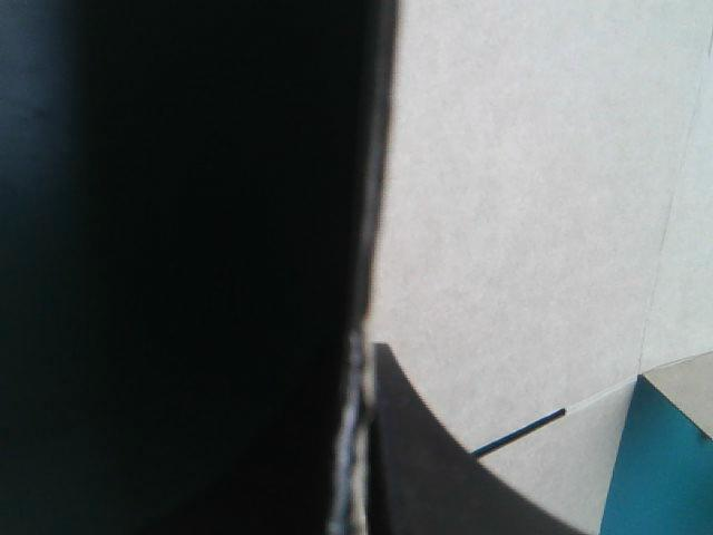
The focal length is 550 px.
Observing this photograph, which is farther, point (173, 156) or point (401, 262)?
point (401, 262)

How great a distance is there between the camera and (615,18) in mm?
188

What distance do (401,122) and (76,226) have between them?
83 millimetres

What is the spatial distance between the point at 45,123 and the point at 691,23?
9.02 inches

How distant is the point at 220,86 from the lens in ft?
0.380

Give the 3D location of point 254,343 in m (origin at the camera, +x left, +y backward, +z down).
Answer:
(0.024, -0.137, 0.026)

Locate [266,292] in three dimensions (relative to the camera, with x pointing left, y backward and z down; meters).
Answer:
(0.021, -0.135, 0.013)

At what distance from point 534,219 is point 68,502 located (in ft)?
0.515

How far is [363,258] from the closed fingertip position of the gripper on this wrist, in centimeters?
4.1

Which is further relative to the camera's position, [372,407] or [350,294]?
[350,294]

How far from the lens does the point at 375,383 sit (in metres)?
0.096

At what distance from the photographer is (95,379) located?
0.117 metres

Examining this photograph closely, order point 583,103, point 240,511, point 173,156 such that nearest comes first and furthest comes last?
point 240,511, point 173,156, point 583,103

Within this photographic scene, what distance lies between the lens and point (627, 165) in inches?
8.53

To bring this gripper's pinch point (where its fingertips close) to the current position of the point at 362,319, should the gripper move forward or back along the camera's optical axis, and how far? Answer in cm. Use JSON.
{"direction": "forward", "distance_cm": 3.7}

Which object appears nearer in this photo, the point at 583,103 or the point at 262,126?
the point at 262,126

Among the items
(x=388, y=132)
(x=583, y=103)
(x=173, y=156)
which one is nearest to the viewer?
(x=173, y=156)

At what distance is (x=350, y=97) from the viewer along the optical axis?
0.443 feet

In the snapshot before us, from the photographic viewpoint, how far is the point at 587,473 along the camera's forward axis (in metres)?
0.266

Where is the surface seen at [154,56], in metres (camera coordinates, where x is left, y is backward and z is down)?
(0.038, -0.107, -0.035)

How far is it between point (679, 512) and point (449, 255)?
0.192 metres

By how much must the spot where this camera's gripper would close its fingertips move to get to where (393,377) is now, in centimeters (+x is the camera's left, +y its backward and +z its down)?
(-0.6, 2.0, -0.7)

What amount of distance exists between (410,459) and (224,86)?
0.270 feet

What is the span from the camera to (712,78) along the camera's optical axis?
0.776 ft

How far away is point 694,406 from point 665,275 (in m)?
0.062

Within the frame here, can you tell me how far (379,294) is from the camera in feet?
0.520

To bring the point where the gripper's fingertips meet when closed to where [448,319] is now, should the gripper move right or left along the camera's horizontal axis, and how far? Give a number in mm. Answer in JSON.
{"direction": "right", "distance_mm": 30}
